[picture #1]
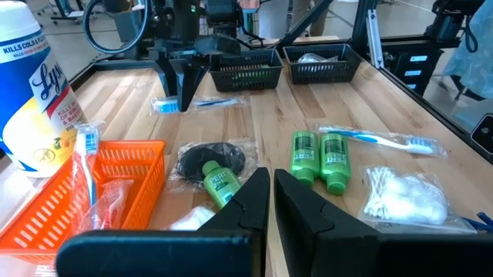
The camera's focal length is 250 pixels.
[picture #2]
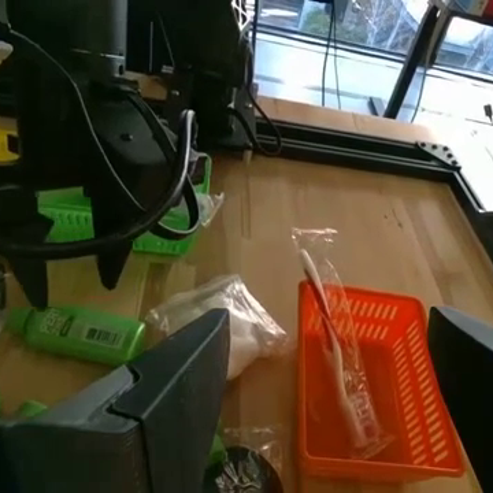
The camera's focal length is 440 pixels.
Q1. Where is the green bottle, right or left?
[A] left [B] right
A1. [A]

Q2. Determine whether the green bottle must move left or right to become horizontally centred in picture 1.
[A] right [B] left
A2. [B]

